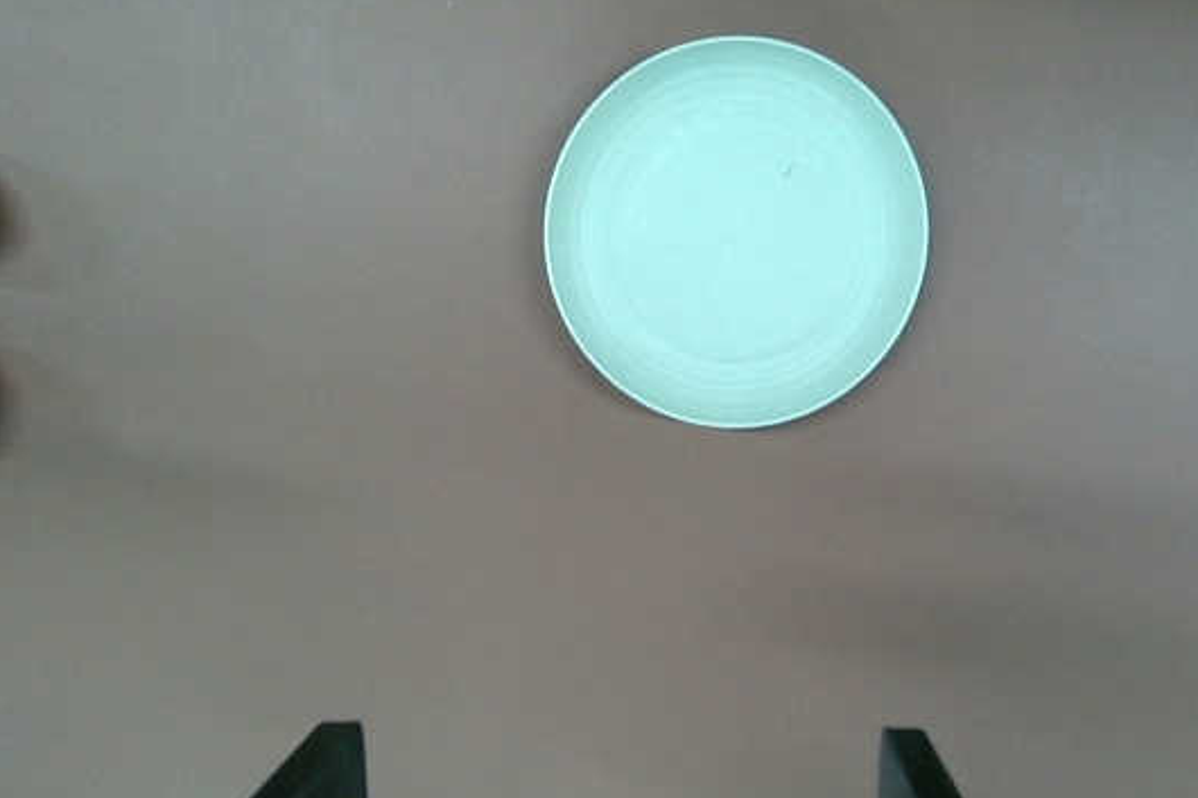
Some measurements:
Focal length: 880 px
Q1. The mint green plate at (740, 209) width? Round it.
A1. 22 cm

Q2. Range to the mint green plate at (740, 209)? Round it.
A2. 53 cm

